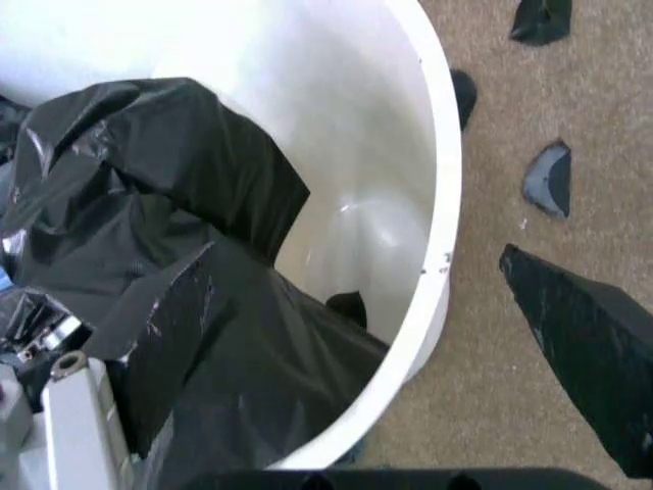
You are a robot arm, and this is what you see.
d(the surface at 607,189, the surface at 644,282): 7.6 cm
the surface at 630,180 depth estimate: 33.0 cm
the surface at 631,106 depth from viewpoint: 34.3 cm
